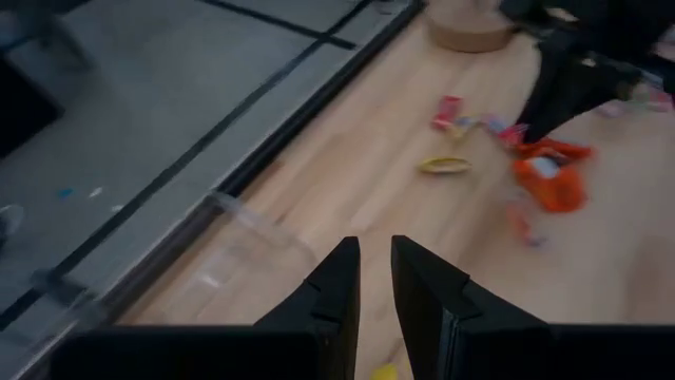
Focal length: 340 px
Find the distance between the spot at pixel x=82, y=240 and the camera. Along the camera's viewing axis, the spot at pixel x=82, y=240 is 1454 millimetres out.
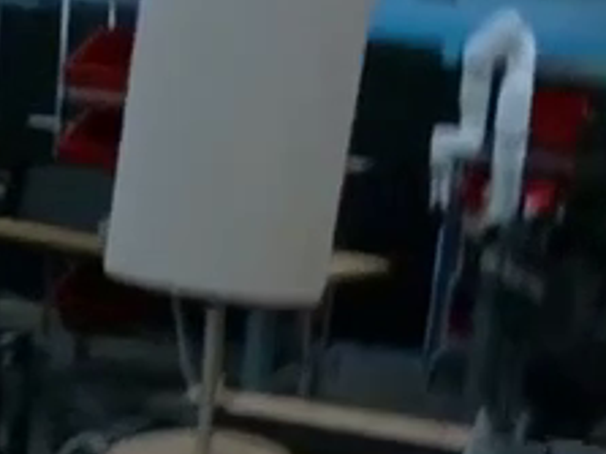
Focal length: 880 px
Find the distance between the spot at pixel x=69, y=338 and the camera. Along the camera's viewing axis, the spot at pixel x=69, y=338 is 3814 millimetres out.
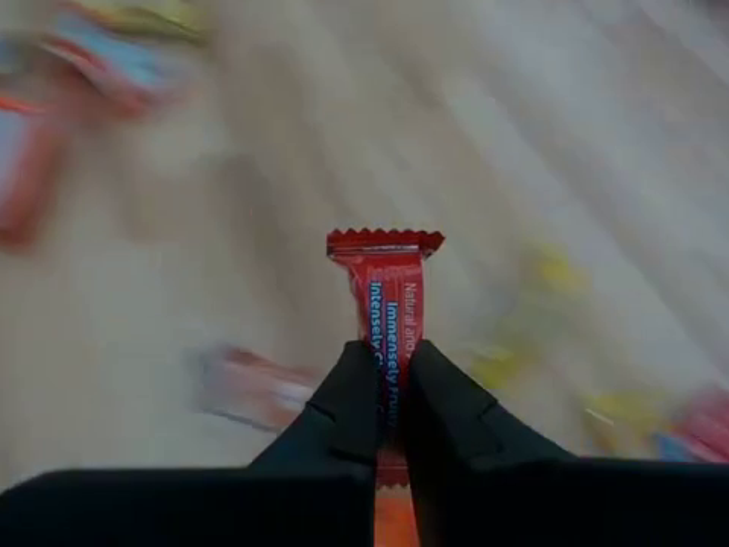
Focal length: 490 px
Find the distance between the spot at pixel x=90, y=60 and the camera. Along the camera's viewing axis, the spot at pixel x=90, y=60 is 226 millimetres out.
